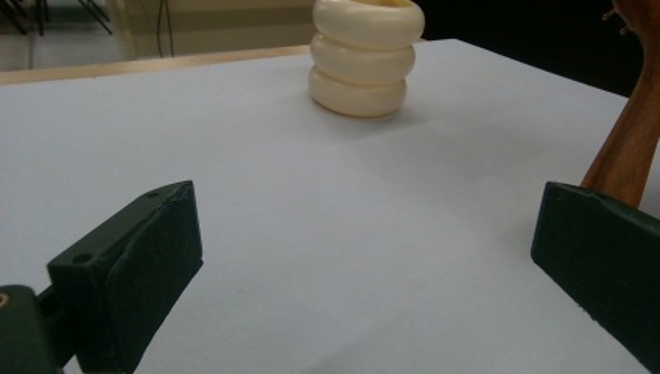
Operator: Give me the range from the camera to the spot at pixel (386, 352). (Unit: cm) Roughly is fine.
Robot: 15
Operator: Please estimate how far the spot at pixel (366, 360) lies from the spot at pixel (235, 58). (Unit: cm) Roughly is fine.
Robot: 44
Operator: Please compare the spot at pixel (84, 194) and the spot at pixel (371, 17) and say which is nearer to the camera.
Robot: spot at pixel (84, 194)
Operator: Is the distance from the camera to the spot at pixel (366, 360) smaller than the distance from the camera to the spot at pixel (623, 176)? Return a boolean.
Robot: true
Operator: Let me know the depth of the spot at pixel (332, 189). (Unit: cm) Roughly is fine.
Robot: 24
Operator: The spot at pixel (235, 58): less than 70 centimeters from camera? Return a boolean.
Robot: true
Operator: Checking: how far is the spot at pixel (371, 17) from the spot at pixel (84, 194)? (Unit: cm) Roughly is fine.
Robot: 25
